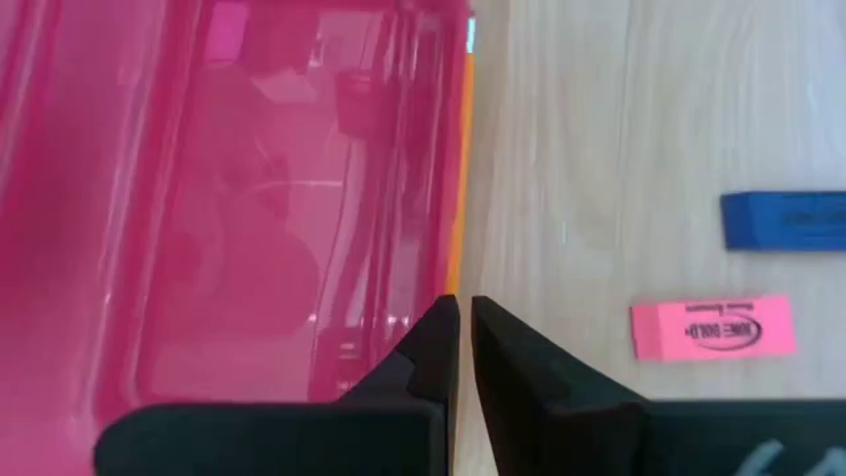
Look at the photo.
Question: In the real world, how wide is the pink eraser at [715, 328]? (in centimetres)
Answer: About 2.1 centimetres, judging by the image.

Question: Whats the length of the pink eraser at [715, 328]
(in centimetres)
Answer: About 5.5 centimetres.

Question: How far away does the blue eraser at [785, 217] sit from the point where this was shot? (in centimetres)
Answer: Maybe 14.9 centimetres.

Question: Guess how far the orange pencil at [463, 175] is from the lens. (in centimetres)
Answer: Somewhere near 15.9 centimetres.

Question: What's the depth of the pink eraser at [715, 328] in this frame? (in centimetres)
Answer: About 14.8 centimetres.

